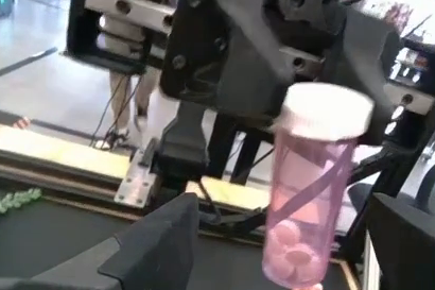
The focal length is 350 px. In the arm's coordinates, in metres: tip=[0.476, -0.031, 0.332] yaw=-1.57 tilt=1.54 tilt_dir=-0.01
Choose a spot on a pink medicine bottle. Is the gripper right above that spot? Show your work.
Pink medicine bottle: pixel (306, 212)
Going straight down, the gripper lands at: (279, 212)
Offset right in the image ≈ 0.006 m
Offset up in the image ≈ -0.008 m
Image right, in the arm's axes = (cos(yaw), sin(yaw)) = (cos(-1.57), sin(-1.57)) = (0.001, -1.000)
Image up, in the arm's axes = (-sin(yaw), cos(yaw)) = (1.000, 0.001)
Move = offset right × image right + offset up × image up = 0.006 × (0.001, -1.000) + (-0.008) × (1.000, 0.001) = (-0.008, -0.006) m
New position = tip + move = (0.476, -0.031) + (-0.008, -0.006) = (0.468, -0.037) m
Distance to move = √((-0.008)² + (-0.006)²) = 0.010 m
Lined up (within 0.02 m)? 0.010 < 0.02, so yes
